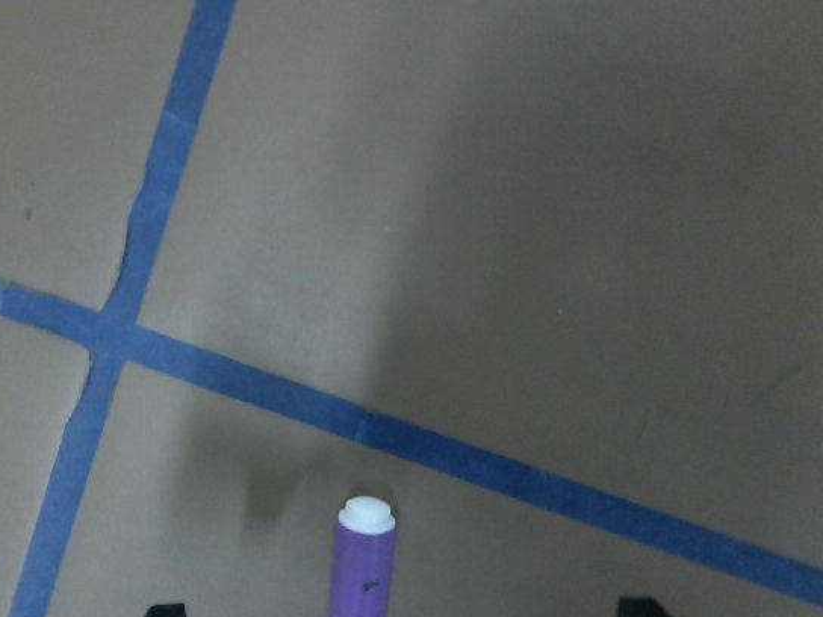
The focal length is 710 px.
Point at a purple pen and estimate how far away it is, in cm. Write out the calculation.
Position in the image: (366, 522)
Edge pixels: (331, 609), (386, 615)
Size in the image = sqrt((386 - 331)**2 + (615 - 609)**2) = 55 px
Real size ~ 1.5 cm
Depth = focal length * real size / size in the image = 710 * 1.5 / 55 = 19.4 cm
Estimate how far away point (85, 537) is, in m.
0.207
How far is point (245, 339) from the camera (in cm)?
19.6
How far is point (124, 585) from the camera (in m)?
0.209
